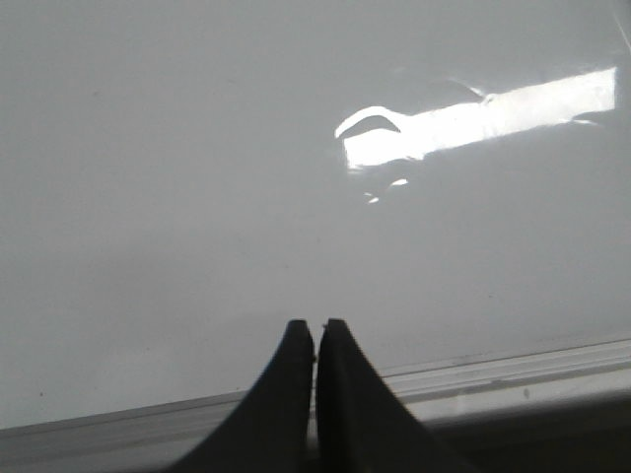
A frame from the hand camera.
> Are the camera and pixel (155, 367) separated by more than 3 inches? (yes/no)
yes
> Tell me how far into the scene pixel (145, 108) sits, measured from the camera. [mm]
190 millimetres
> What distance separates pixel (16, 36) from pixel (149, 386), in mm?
149 millimetres
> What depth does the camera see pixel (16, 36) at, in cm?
19.8 centimetres
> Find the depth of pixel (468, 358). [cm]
15.8 centimetres
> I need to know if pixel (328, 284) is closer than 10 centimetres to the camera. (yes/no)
no
